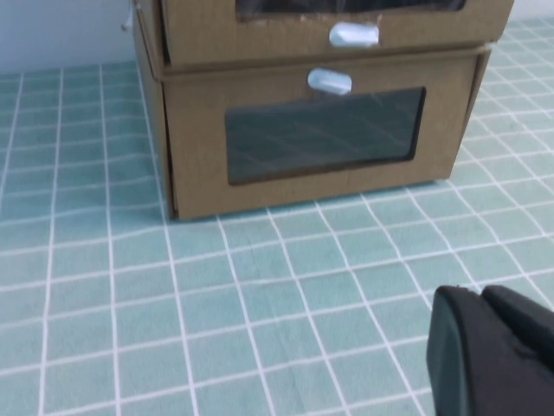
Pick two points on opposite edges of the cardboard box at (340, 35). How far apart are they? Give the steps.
Physical size ≈ 27.1 cm
Opposite edges: (151, 35), (500, 35)
Size in the image = 500 - 151 = 349 px
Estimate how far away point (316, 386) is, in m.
0.34
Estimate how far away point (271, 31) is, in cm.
36.3
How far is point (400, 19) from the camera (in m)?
0.39
